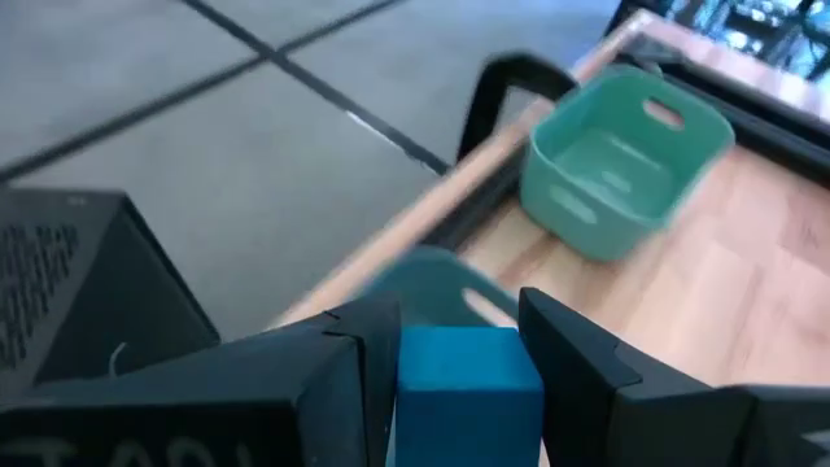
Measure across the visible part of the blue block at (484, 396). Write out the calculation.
Actual size: about 2.8 cm
Edge pixels: (397, 396), (542, 396)
Size in the image = 542 - 397 = 145 px
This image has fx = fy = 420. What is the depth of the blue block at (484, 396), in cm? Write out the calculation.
Depth = focal length * actual size / size in the image = 420 * 2.8 / 145 = 8.1 cm
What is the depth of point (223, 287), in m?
1.156
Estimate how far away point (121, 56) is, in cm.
171.2
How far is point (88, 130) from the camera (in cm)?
145.6
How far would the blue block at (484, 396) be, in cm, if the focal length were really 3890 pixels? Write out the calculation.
Depth = focal length * actual size / size in the image = 3890 * 2.8 / 145 = 75.1 cm
